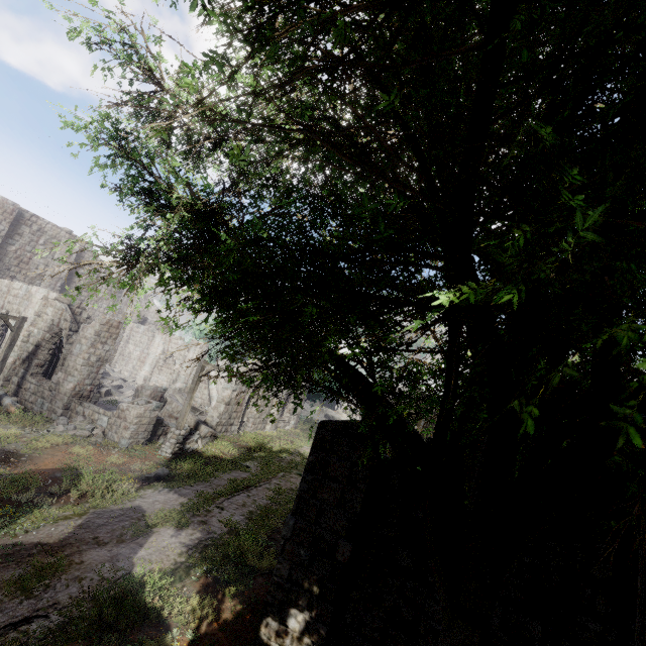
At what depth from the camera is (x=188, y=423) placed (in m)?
20.2

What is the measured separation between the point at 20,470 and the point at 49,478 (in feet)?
3.18

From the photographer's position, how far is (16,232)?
1008 inches

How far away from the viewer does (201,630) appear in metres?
6.52

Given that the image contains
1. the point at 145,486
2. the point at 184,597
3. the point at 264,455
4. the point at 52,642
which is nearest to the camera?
the point at 52,642

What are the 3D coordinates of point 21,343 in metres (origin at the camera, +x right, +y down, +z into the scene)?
(-17.56, 1.21, 18.83)

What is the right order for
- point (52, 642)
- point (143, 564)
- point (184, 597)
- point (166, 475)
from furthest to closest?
point (166, 475)
point (143, 564)
point (184, 597)
point (52, 642)

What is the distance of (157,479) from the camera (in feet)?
41.3

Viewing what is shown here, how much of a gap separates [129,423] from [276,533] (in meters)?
8.73

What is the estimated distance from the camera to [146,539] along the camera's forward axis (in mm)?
8602

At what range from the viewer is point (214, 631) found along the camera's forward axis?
21.6ft

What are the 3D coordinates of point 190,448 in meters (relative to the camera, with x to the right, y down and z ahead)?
(-7.08, 6.71, 17.23)

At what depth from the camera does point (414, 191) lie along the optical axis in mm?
1808

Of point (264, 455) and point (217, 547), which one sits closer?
point (217, 547)

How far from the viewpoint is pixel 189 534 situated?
30.9 feet

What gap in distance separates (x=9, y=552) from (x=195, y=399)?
24990 mm

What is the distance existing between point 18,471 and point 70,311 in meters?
12.4

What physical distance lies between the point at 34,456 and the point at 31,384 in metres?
8.88

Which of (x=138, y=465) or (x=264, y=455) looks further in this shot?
(x=264, y=455)

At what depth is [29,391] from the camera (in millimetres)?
18016

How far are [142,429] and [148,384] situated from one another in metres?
20.1

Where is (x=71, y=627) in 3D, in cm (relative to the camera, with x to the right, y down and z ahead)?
(-451, 545, 579)

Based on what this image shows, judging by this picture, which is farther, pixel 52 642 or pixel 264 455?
pixel 264 455
